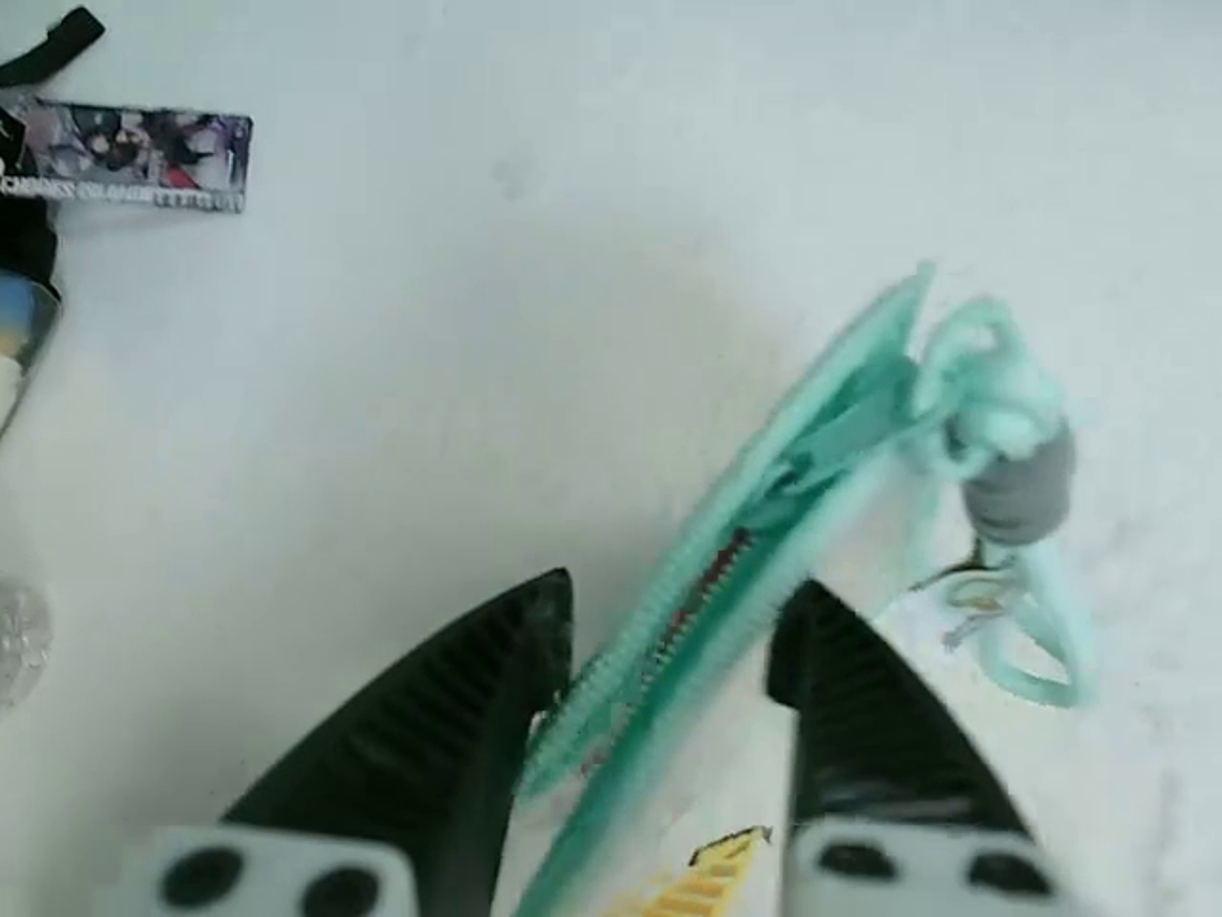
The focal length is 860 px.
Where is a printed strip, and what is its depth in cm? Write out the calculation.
Location: (126, 153)
Opposite edges: (118, 201), (127, 108)
Span in pixels = sqrt((127 - 118)^2 + (201 - 108)^2) = 93 px
True span: about 4.4 cm
Depth = focal length * true span / span in pixels = 860 * 4.4 / 93 = 40.7 cm
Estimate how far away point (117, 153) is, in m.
0.384
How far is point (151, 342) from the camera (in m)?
0.388
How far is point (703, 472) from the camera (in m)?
0.318
